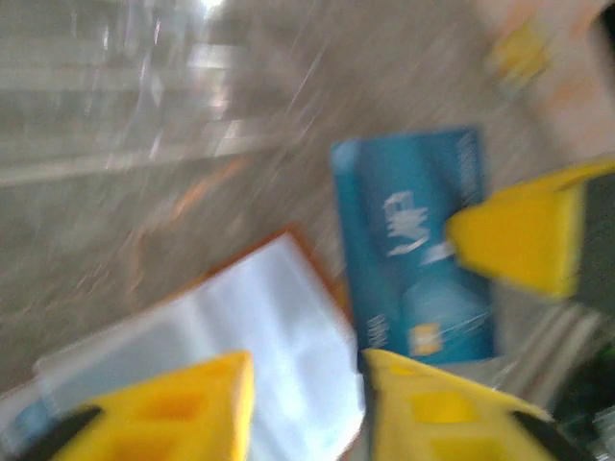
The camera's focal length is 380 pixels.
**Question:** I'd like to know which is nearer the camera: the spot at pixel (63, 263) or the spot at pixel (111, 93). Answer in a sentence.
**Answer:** The spot at pixel (63, 263) is in front.

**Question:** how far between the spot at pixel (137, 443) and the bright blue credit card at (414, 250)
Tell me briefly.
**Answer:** Estimated: 10.7 cm.

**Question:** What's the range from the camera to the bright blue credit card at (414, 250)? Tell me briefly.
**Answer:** Approximately 13.8 cm.

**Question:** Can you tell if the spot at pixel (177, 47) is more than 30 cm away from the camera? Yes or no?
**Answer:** No.

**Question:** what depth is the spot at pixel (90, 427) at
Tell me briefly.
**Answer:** 6.1 cm.

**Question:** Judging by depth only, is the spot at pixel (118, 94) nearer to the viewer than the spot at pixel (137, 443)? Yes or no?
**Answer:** No.

